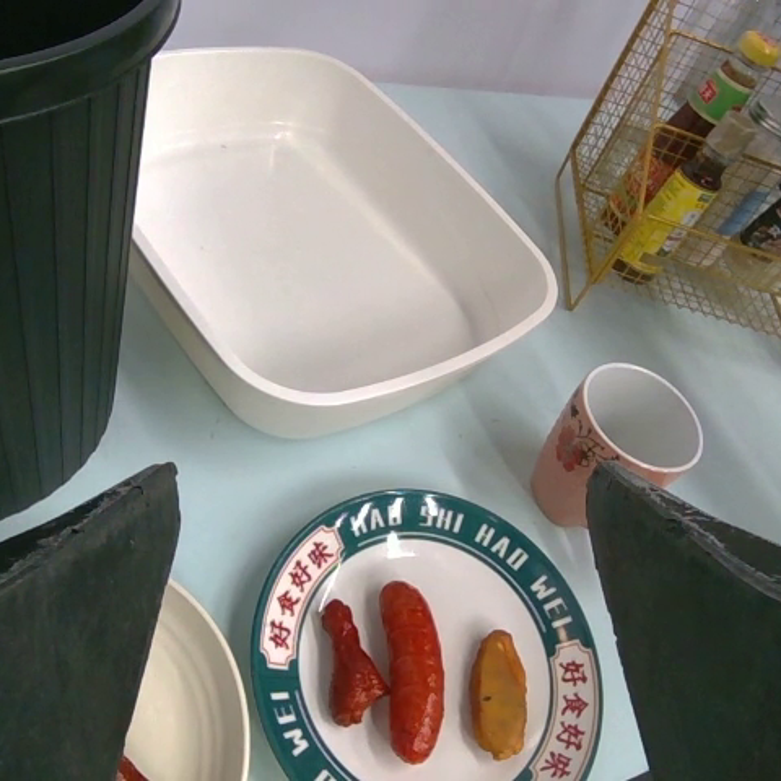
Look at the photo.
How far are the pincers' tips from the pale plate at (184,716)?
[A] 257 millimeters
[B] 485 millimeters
A
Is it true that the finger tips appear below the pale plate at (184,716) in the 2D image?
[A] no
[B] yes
A
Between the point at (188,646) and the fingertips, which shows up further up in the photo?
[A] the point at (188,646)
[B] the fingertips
B
